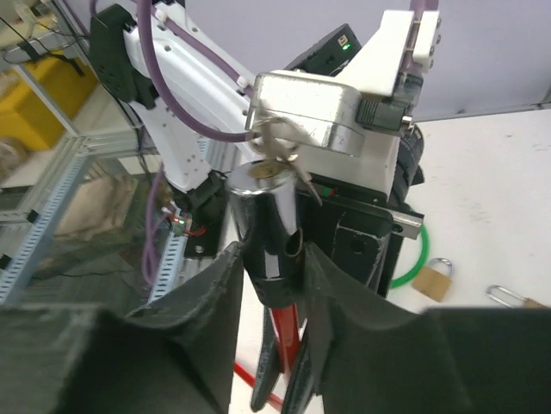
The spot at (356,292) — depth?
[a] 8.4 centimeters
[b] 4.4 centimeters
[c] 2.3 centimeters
[a]
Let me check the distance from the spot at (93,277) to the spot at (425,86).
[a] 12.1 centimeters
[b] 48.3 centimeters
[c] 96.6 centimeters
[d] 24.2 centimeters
[c]
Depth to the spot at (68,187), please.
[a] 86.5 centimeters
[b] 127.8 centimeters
[a]
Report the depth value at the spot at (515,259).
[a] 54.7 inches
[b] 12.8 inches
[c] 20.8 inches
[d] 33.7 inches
[c]
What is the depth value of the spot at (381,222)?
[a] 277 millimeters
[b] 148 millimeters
[b]
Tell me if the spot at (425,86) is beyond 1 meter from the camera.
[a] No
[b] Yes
[a]
